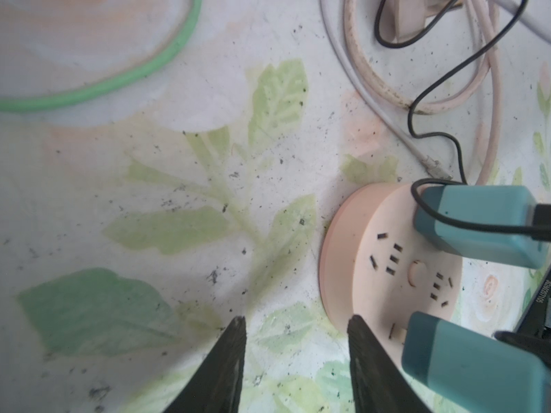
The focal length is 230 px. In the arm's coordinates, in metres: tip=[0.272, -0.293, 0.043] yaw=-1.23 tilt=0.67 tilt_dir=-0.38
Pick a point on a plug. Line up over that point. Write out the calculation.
Plug: pixel (469, 360)
Going straight down, the gripper lands at: (268, 303)
Error right in the picture ≈ 0.056 m
Error up in the picture ≈ -0.008 m
Picture right, in the arm's axes = (cos(yaw), sin(yaw)) = (cos(-1.23), sin(-1.23)) = (0.334, -0.942)
Picture up, in the arm's axes = (-sin(yaw), cos(yaw)) = (0.942, 0.334)
Move = error right · picture right + error up · picture up = 0.056 · (0.334, -0.942) + (-0.008) · (0.942, 0.334) = (0.011, -0.055) m
Target = tip + move = (0.272, -0.293) + (0.011, -0.055) = (0.283, -0.348) m
Length of the move = √(0.011² + (-0.055)²) = 0.056 m
Lined up already (within 0.02 m)? 0.056 ≥ 0.02, so no
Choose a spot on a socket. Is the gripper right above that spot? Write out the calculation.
Socket: pixel (379, 272)
Going straight down, the gripper lands at: (268, 303)
Error right in the picture ≈ 0.051 m
Error up in the picture ≈ 0.015 m
Picture right, in the arm's axes = (cos(yaw), sin(yaw)) = (cos(-1.23), sin(-1.23)) = (0.334, -0.942)
Picture up, in the arm's axes = (-sin(yaw), cos(yaw)) = (0.942, 0.334)
Move = error right · picture right + error up · picture up = 0.051 · (0.334, -0.942) + 0.015 · (0.942, 0.334) = (0.031, -0.043) m
Target = tip + move = (0.272, -0.293) + (0.031, -0.043) = (0.303, -0.336) m
Length of the move = √(0.031² + (-0.043)²) = 0.053 m
Lined up (within 0.02 m)? 0.053 ≥ 0.02, so no
